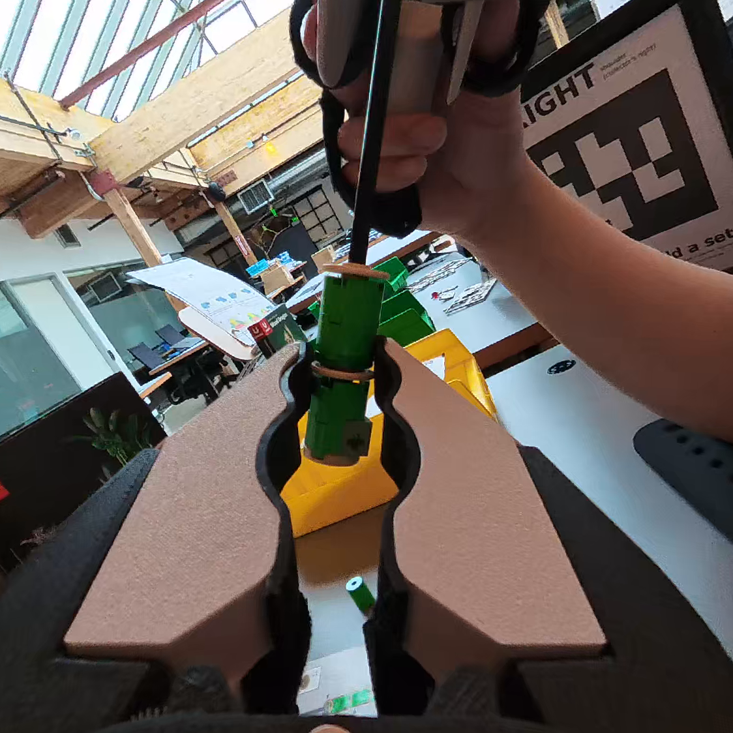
The depth of the thin black rod at [374, 106] is 0.13 m.
From the camera's viewpoint, the farther of pixel [515, 343] and the green lego stalk at [344, 362] is pixel [515, 343].
The distance of the black lego box at [25, 485] from the green lego stalk at [344, 362] is about 0.38 m.
The distance from the thin black rod at [374, 106] to pixel [324, 14] is 0.08 m.
